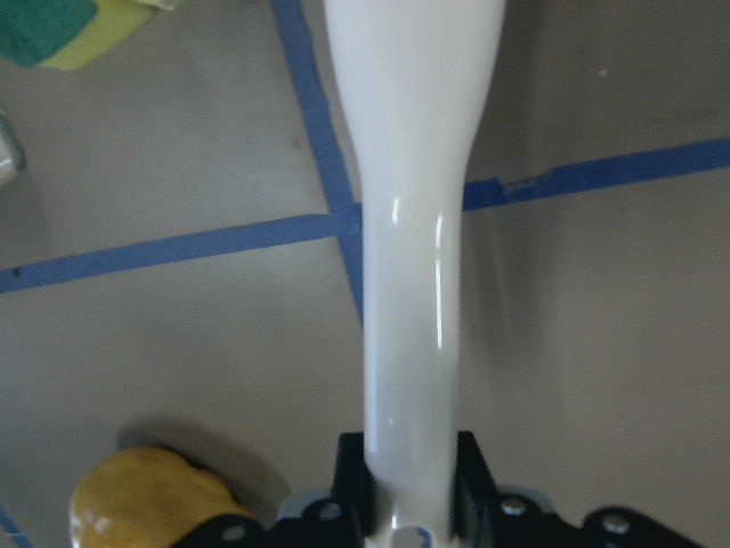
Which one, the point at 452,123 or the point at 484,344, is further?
the point at 484,344

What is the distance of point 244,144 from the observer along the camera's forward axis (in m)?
0.179

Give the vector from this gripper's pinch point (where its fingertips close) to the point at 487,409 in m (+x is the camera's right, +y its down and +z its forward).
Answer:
(0.038, -0.001, 0.063)

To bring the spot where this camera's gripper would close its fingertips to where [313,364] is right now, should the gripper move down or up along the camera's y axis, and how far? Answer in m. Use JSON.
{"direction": "up", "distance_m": 0.020}

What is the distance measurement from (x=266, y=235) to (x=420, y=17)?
107mm

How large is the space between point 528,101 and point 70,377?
233 millimetres

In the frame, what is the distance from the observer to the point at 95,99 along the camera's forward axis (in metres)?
0.178

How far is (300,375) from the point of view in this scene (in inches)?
8.95

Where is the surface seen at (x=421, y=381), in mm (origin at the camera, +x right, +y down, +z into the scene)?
(12, 26, 125)

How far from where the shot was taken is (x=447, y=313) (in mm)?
126

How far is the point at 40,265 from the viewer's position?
0.711 feet

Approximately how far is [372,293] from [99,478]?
175 mm

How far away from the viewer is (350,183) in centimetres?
18.0

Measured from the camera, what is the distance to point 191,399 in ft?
0.799

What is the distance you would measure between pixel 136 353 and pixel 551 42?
0.204m

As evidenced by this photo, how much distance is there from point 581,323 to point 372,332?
0.339 ft

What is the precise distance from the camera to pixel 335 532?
10.5 centimetres

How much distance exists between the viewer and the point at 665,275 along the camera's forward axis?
0.598 feet

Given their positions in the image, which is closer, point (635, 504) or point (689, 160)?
point (689, 160)

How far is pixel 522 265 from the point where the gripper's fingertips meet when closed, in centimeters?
8.0

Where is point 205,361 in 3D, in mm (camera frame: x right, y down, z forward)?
(-73, 40, 231)

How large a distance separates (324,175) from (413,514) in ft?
0.358

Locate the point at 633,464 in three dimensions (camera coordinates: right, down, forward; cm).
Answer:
(11.3, 8.3, 22.6)

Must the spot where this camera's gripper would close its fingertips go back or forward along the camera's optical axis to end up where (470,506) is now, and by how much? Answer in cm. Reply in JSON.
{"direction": "back", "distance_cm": 3.5}

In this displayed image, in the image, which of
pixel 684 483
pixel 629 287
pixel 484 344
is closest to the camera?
pixel 629 287

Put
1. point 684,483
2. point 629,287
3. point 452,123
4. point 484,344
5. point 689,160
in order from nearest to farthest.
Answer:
1. point 452,123
2. point 689,160
3. point 629,287
4. point 484,344
5. point 684,483
